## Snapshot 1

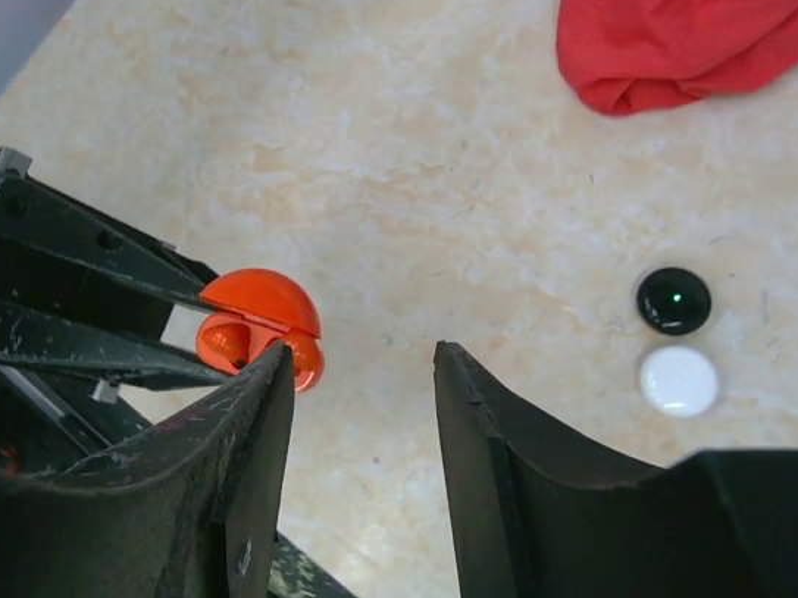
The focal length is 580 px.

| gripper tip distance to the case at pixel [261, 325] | 7 centimeters |
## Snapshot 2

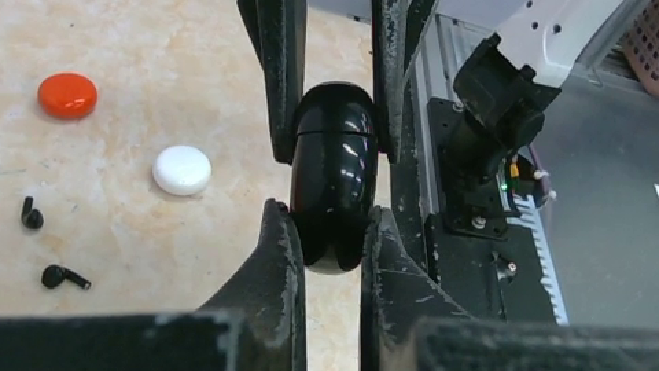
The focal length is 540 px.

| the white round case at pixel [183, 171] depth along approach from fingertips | 20 centimeters |
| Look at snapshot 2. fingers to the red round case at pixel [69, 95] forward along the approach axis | 26 centimeters |
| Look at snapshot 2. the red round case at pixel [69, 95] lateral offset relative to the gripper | left: 24 centimeters |
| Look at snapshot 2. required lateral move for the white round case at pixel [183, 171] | left |
